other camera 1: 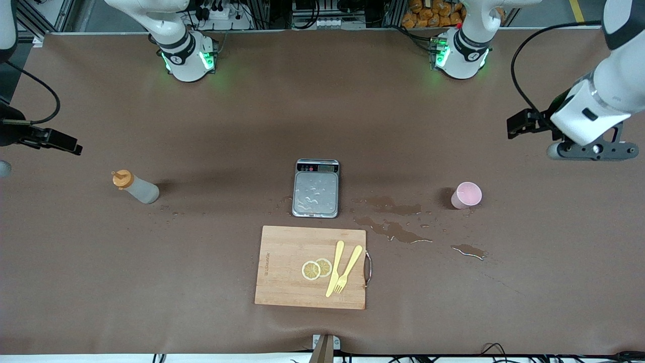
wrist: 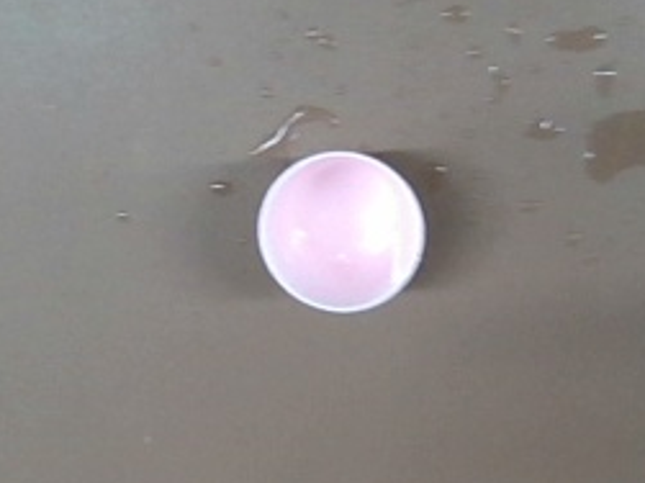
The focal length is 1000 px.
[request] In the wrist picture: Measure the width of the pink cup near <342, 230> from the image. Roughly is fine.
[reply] 8 cm
